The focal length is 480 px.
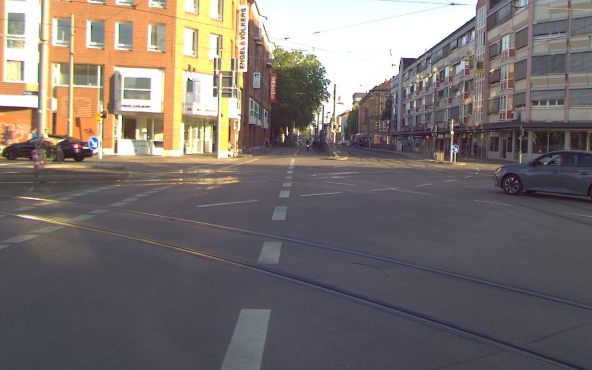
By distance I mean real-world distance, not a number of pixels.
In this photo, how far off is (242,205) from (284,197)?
140cm

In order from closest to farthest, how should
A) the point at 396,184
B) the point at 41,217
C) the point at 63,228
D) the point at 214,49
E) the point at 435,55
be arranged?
the point at 63,228 < the point at 41,217 < the point at 396,184 < the point at 214,49 < the point at 435,55

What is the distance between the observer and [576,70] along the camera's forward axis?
126 ft

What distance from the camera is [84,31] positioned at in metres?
35.7

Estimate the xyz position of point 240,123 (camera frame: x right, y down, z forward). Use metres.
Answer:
(-5.75, -6.19, 50.05)

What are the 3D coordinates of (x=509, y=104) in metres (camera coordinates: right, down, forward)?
(21.65, -7.75, 46.27)

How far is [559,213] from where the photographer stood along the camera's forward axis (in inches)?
412

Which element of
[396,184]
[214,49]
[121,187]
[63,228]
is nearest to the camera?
[63,228]

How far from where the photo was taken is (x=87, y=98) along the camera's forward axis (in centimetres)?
3617

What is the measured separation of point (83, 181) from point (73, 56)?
25.3 meters

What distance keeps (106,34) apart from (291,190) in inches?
1142

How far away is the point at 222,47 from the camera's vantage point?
1545 inches

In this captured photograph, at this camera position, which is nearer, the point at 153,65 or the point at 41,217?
the point at 41,217

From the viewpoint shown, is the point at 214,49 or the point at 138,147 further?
the point at 214,49

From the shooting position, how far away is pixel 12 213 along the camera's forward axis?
884cm

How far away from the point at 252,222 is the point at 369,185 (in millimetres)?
7777

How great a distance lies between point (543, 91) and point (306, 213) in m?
39.4

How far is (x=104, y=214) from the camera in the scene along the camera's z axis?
884 cm

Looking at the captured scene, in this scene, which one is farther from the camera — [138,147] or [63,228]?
[138,147]

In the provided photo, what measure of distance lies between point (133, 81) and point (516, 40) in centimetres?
3601

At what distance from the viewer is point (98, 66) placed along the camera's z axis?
3614cm

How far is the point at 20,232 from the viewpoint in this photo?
283 inches

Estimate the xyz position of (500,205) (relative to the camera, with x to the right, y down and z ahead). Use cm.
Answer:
(496, 48, 1126)
